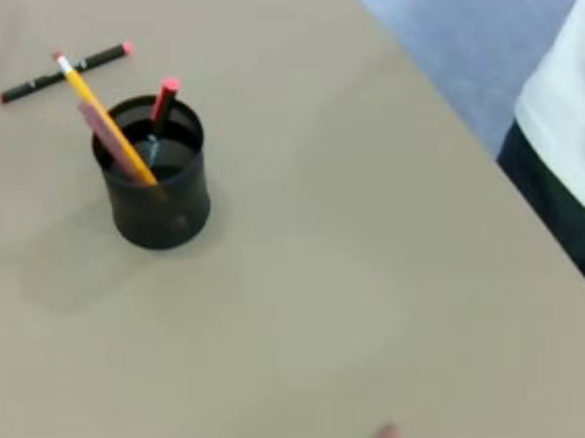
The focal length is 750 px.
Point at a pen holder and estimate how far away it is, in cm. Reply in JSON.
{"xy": [164, 216], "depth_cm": 57.0}
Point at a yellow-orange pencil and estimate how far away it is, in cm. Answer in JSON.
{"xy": [142, 167], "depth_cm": 53.8}
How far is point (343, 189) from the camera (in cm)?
63.6
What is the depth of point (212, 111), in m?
0.669
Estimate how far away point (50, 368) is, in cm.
56.7
